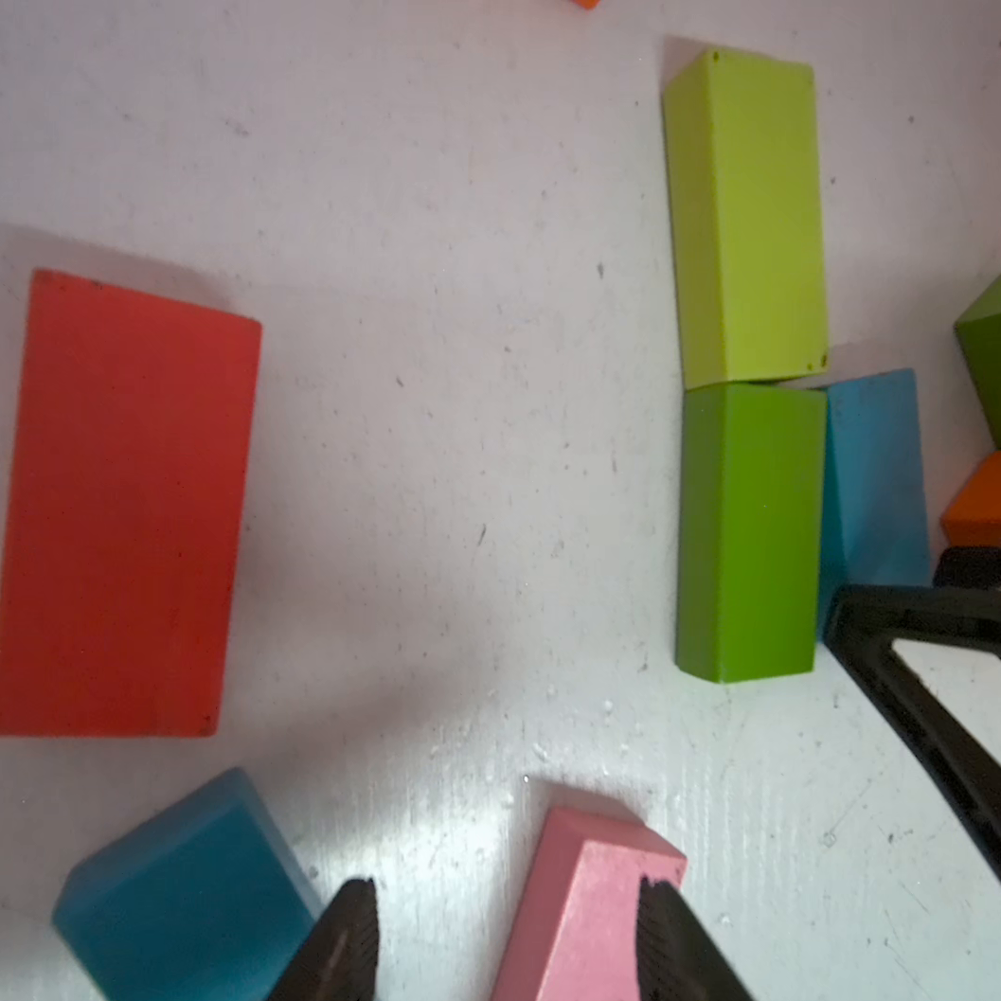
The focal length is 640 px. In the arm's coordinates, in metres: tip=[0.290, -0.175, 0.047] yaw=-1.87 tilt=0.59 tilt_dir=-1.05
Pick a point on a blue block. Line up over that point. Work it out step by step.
Blue block: at (188, 916)
Going straight down, the gripper lands at: (427, 817)
Gap right in the image ~ -0.043 m
Gap up in the image ~ -0.002 m
Image right, in the arm's axes = (cos(yaw), sin(yaw)) = (cos(-1.87), sin(-1.87)) = (-0.295, -0.956)
Image up, in the arm's axes = (-sin(yaw), cos(yaw)) = (0.956, -0.295)
Move = gap right * image right + gap up * image up = -0.043 * (-0.295, -0.956) + (-0.002) * (0.956, -0.295) = (0.011, 0.042) m
Goal = tip + move = (0.290, -0.175) + (0.011, 0.042) = (0.301, -0.133) m
Length of the move = sqrt(0.011**2 + 0.042**2) = 0.043 m
Lined up before moving (within 0.02 m)? 0.043 >= 0.02, so no
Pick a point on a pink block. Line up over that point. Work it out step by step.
Pink block: at (573, 963)
Going straight down, the gripper lands at: (427, 817)
Gap right in the image ~ 0.025 m
Gap up in the image ~ -0.027 m
Image right, in the arm's axes = (cos(yaw), sin(yaw)) = (cos(-1.87), sin(-1.87)) = (-0.295, -0.956)
Image up, in the arm's axes = (-sin(yaw), cos(yaw)) = (0.956, -0.295)
Move = gap right * image right + gap up * image up = 0.025 * (-0.295, -0.956) + (-0.027) * (0.956, -0.295) = (-0.033, -0.016) m
Goal = tip + move = (0.290, -0.175) + (-0.033, -0.016) = (0.257, -0.191) m
Length of the move = sqrt((-0.033)**2 + (-0.016)**2) = 0.037 m
Lined up before moving (within 0.02 m)? 0.037 >= 0.02, so no
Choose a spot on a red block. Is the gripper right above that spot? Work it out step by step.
Red block: at (120, 501)
Going straight down, the gripper lands at: (427, 817)
Gap right in the image ~ -0.051 m
Gap up in the image ~ 0.059 m
Image right, in the arm's axes = (cos(yaw), sin(yaw)) = (cos(-1.87), sin(-1.87)) = (-0.295, -0.956)
Image up, in the arm's axes = (-sin(yaw), cos(yaw)) = (0.956, -0.295)
Move = gap right * image right + gap up * image up = -0.051 * (-0.295, -0.956) + 0.059 * (0.956, -0.295) = (0.071, 0.031) m
Goal = tip + move = (0.290, -0.175) + (0.071, 0.031) = (0.361, -0.144) m
Length of the move = sqrt(0.071**2 + 0.031**2) = 0.077 m
Lined up (within 0.02 m)? 0.077 >= 0.02, so no
